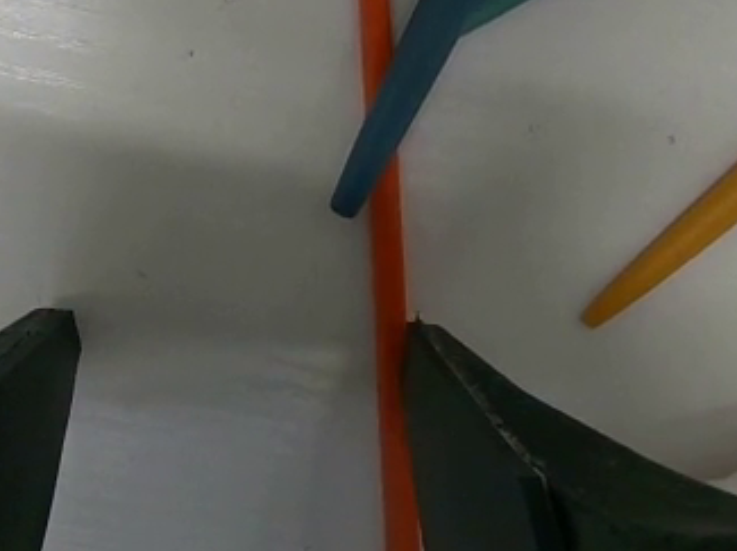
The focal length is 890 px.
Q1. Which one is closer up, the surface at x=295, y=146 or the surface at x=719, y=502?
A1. the surface at x=719, y=502

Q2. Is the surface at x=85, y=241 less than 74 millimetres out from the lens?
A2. no

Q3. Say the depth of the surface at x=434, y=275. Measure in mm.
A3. 158 millimetres

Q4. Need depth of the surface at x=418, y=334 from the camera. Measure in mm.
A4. 137 millimetres

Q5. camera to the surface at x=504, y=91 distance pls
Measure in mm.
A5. 148 millimetres

